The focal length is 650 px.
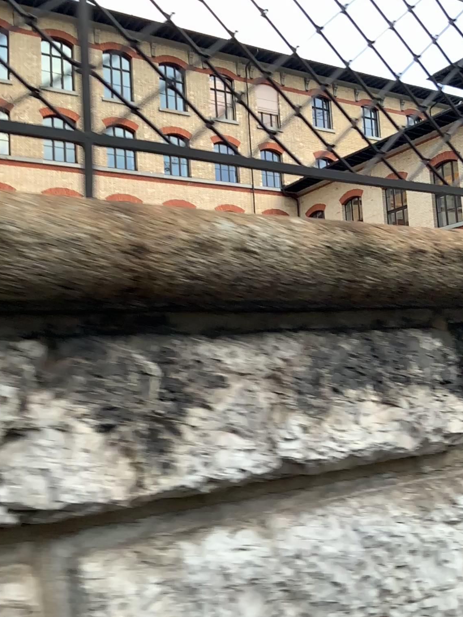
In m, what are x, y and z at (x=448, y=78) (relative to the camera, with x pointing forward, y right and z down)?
(1.97, 0.67, -0.71)

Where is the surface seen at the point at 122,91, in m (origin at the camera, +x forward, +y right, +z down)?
(1.42, -0.24, -0.48)

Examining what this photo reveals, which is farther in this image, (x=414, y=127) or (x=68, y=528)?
(x=414, y=127)

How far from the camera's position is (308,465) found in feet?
4.78

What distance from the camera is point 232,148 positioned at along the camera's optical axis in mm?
1546

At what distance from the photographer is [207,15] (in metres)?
1.57

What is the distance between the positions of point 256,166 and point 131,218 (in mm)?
491

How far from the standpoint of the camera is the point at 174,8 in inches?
59.7

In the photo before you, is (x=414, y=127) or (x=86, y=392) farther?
(x=414, y=127)

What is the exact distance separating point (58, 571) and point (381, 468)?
2.74ft

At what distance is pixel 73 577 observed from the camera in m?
1.19

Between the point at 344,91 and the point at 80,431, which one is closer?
the point at 80,431

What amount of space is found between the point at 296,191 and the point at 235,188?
0.20 meters

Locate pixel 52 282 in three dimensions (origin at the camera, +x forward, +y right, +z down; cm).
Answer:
(113, -31, -5)

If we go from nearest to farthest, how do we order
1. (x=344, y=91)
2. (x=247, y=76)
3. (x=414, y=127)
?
(x=247, y=76), (x=344, y=91), (x=414, y=127)

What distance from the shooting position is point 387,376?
5.25 feet

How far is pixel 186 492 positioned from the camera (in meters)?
1.35

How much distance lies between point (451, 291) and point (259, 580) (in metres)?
0.91

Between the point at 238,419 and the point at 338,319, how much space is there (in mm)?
424

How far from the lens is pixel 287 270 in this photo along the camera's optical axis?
1357 millimetres

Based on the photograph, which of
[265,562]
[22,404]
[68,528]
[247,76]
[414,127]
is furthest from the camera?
[414,127]

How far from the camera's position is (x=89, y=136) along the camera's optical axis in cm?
136

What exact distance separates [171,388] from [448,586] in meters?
0.87
